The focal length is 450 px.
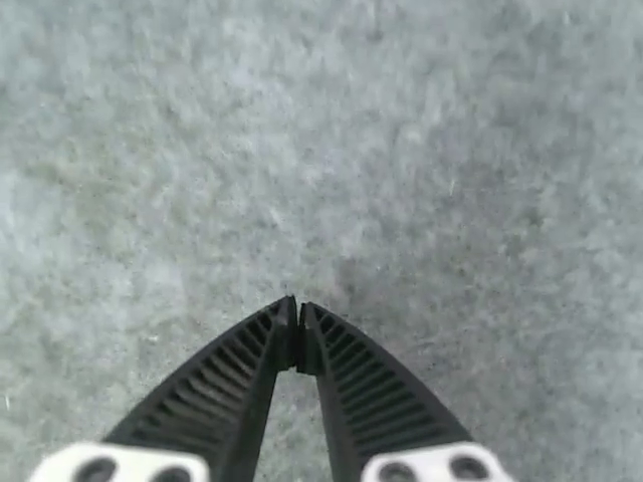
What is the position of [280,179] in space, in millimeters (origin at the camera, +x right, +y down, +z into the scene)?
(-16, -20, 143)

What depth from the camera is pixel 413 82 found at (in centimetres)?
14.7

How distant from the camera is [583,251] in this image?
140 millimetres

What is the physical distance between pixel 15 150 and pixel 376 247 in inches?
4.66

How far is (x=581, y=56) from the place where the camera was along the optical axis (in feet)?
0.48

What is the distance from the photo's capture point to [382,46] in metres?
0.15

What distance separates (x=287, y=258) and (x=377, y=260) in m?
0.03

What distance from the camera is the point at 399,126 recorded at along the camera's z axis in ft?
0.48

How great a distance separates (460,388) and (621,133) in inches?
3.76

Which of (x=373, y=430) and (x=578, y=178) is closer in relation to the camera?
(x=373, y=430)

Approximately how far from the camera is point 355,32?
0.15 meters

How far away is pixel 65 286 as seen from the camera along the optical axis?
139mm

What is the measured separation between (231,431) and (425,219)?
86 millimetres

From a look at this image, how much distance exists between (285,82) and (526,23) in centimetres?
8.1

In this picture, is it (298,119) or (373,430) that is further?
(298,119)

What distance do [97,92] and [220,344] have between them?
97 mm

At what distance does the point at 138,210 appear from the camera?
142 millimetres

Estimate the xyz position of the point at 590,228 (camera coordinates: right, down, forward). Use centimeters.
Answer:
(8.0, -0.4, 14.1)

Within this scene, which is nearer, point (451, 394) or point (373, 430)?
point (373, 430)

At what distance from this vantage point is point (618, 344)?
0.449ft

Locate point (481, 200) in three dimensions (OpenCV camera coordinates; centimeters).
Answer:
(4.7, -1.3, 14.2)
